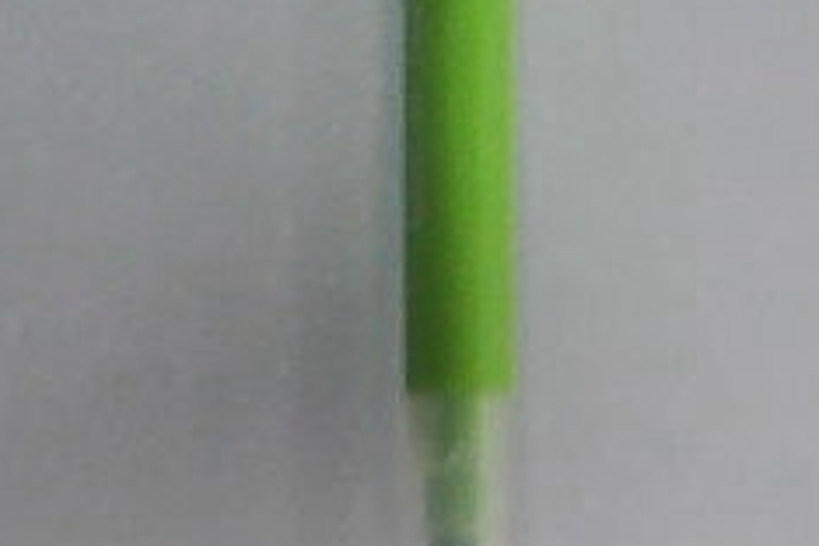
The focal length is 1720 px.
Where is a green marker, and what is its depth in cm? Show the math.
Location: (460, 117)
Edges: (404, 154), (516, 154)
Apparent size = 516 - 404 = 112 px
True size ≈ 1.7 cm
Depth = focal length · true size / apparent size = 1720 · 1.7 / 112 = 26.1 cm
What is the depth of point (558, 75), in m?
0.26
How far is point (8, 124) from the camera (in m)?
0.26
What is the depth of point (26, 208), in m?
0.26
